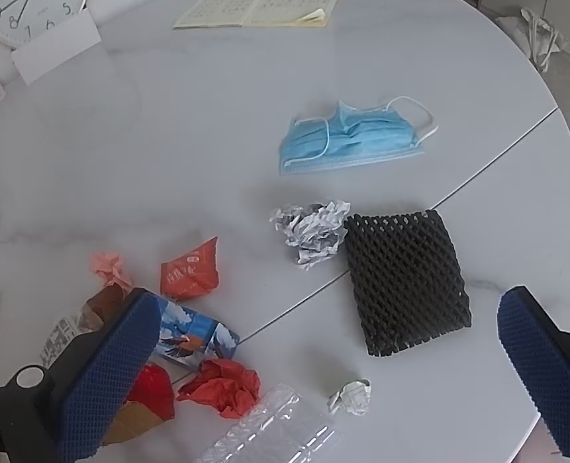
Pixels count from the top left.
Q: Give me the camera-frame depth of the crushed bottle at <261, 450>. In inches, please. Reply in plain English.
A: It's about 12.2 inches away.
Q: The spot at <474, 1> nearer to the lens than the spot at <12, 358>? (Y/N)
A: N.
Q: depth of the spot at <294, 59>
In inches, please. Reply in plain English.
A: 22.6 inches, roughly.
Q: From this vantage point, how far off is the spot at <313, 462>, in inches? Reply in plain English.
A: Roughly 11.7 inches.
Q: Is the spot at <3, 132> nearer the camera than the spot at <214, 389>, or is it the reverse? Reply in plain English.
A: The spot at <214, 389> is closer.
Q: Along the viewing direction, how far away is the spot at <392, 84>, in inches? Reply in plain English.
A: Estimated at 20.2 inches.
